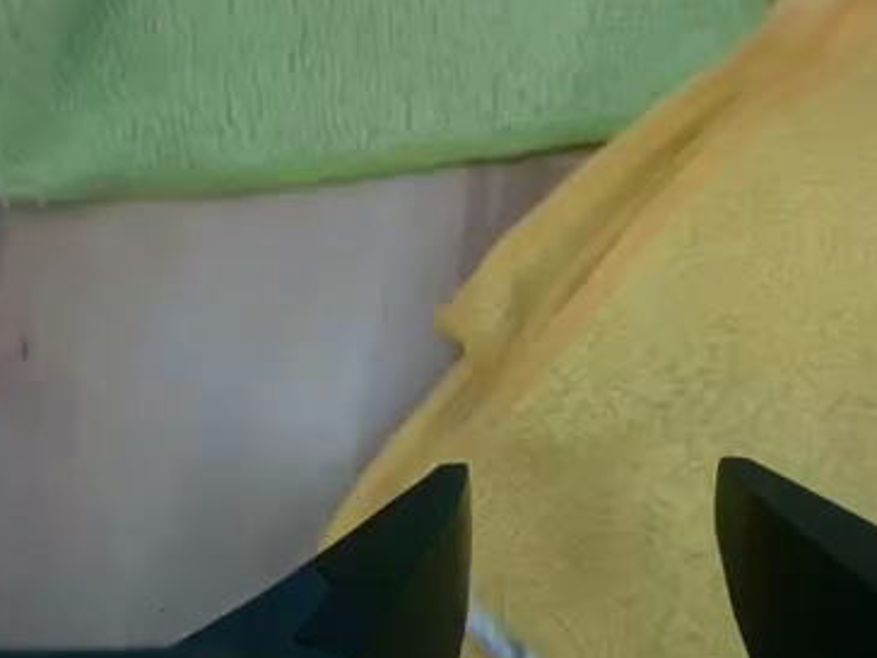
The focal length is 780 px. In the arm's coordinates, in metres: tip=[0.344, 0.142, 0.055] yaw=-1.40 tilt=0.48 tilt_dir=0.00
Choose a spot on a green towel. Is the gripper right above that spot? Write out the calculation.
Green towel: pixel (59, 59)
Where the gripper would land: (545, 483)
Gap right in the picture ≈ -0.103 m
Gap up in the picture ≈ 0.091 m
Picture right, in the arm's axes = (cos(yaw), sin(yaw)) = (cos(-1.40), sin(-1.40)) = (0.170, -0.985)
Picture up, in the arm's axes = (-sin(yaw), cos(yaw)) = (0.985, 0.170)
Move = gap right × picture right + gap up × picture up = -0.103 × (0.170, -0.985) + 0.091 × (0.985, 0.170) = (0.072, 0.117) m
Goal = tip + move = (0.344, 0.142) + (0.072, 0.117) = (0.416, 0.259) m
Length of the move = √(0.072² + 0.117²) = 0.137 m
Lined up (within 0.02 m)? 0.137 ≥ 0.02, so no
